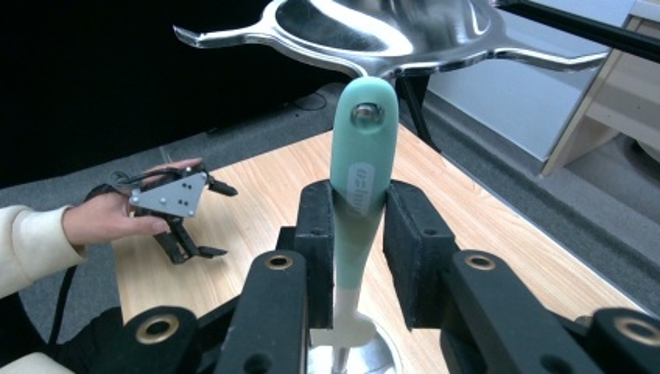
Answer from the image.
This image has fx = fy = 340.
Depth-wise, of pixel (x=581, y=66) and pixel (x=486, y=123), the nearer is pixel (x=581, y=66).
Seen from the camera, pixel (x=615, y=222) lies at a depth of 1.36 metres.
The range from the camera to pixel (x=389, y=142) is 0.09 metres.
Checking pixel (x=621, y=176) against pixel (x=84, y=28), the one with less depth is pixel (x=84, y=28).
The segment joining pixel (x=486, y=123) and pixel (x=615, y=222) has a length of 0.67 metres.
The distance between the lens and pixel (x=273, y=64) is 1.63 metres.
